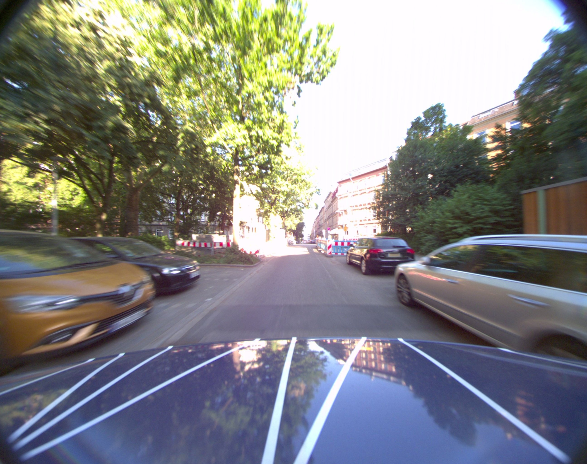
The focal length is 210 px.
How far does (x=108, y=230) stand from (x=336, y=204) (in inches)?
1893

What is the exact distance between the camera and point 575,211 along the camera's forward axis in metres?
5.98

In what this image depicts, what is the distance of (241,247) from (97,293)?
29.0ft

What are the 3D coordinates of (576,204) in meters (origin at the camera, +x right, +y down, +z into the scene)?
(8.16, -0.86, 5.97)

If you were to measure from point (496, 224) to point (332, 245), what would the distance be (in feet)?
25.8

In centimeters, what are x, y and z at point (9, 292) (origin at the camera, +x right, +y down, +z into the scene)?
(-321, 66, 232)

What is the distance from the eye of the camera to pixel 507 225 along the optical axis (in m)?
9.24

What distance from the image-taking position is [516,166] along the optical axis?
9.72 meters

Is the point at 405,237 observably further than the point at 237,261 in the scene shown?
Yes

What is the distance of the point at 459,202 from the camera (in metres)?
9.69

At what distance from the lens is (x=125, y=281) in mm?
3386

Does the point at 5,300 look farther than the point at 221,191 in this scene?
No

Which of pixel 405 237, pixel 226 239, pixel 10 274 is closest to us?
pixel 10 274

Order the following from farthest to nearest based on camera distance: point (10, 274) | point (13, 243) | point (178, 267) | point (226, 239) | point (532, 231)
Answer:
1. point (226, 239)
2. point (532, 231)
3. point (178, 267)
4. point (13, 243)
5. point (10, 274)

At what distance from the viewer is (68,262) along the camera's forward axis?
3331 millimetres

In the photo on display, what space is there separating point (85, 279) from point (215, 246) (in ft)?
28.3

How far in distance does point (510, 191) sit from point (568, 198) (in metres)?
3.27

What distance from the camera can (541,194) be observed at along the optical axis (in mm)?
6803

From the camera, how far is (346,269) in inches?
366

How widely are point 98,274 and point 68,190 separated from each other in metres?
31.6

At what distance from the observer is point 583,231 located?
5.83 m

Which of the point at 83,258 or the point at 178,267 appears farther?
the point at 178,267

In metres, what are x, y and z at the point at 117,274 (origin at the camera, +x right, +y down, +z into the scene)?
(-3.04, 0.70, 3.53)
